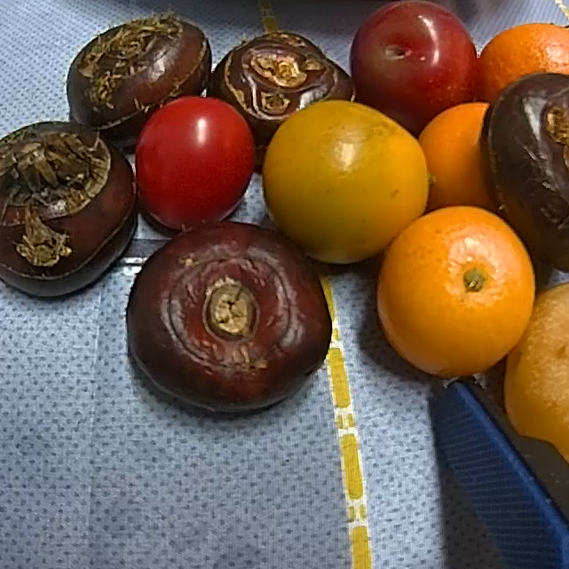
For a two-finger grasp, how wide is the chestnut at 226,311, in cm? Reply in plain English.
Side to side, the width of the chestnut at 226,311 is about 3.9 centimetres.
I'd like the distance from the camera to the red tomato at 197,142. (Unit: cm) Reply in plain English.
The depth of the red tomato at 197,142 is 12.1 centimetres.
